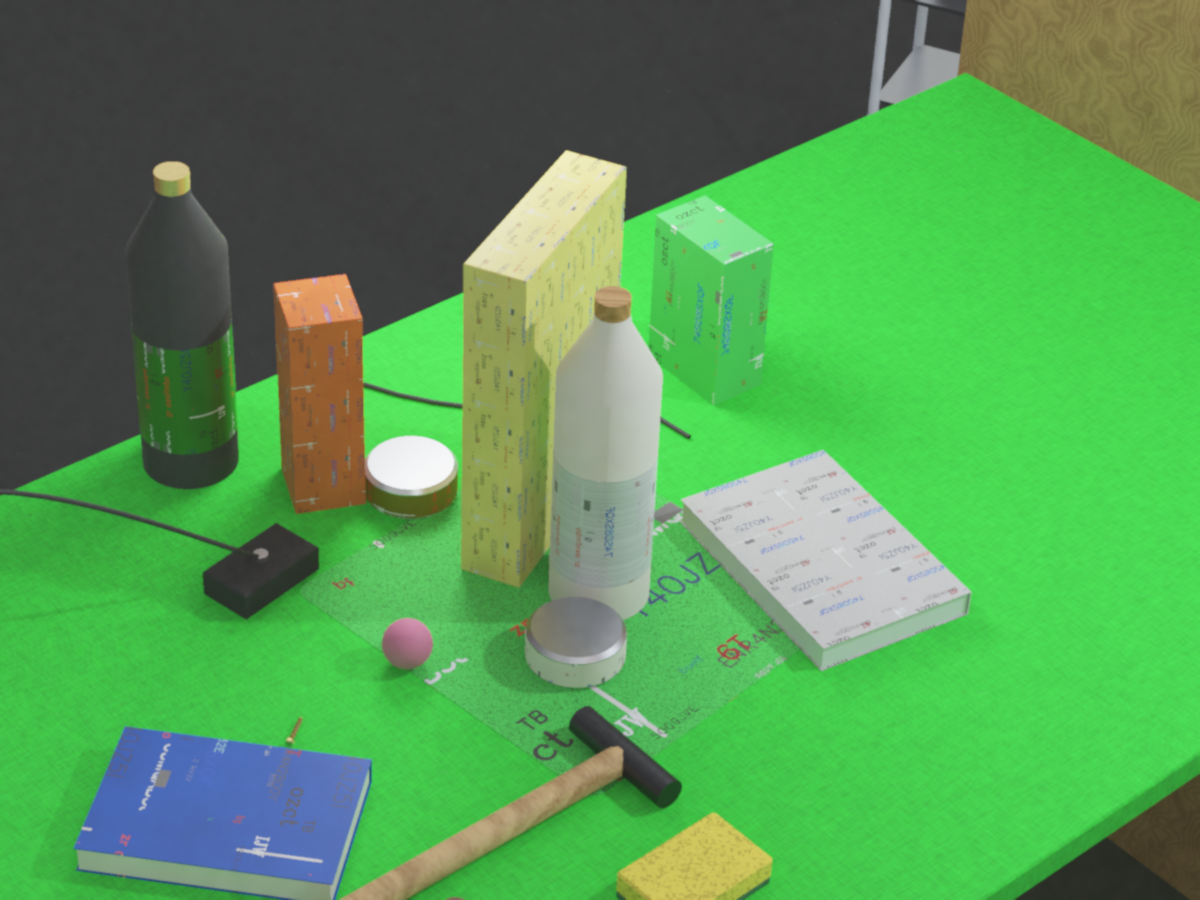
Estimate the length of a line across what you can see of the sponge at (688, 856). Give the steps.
True size ≈ 9.7 cm
Endpoints: (643, 856), (769, 856)
Size in pixels = 769 − 643 = 126 px
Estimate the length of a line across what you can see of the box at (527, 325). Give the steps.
True size ≈ 37.6 cm
Endpoints: (462, 568), (574, 153)
Size in pixels = √((574 − 462)² + (568 − 153)²) = 430 px
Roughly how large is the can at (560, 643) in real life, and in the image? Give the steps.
True size ≈ 8.4 cm
Endpoints: (525, 643), (625, 643)
Size in pixels = 625 − 525 = 100 px
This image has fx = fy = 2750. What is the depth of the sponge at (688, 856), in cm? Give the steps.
Distance from the camera = focal length × true size / size in pixels = 2750 × 9.7 / 126 = 211.7 cm
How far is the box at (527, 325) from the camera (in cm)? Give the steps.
Distance from the camera = focal length × true size / size in pixels = 2750 × 37.6 / 430 = 240.5 cm
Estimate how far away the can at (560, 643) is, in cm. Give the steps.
Distance from the camera = focal length × true size / size in pixels = 2750 × 8.4 / 100 = 231.0 cm
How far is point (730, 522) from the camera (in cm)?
244.7
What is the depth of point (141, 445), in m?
2.505
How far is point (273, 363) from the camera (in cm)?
421.7
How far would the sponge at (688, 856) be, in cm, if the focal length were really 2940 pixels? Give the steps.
Distance from the camera = focal length × true size / size in pixels = 2940 × 9.7 / 126 = 226.3 cm
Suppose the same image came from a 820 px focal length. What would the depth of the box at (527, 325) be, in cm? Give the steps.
Distance from the camera = focal length × true size / size in pixels = 820 × 37.6 / 430 = 71.7 cm
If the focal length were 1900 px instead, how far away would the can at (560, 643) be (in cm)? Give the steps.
Distance from the camera = focal length × true size / size in pixels = 1900 × 8.4 / 100 = 159.6 cm
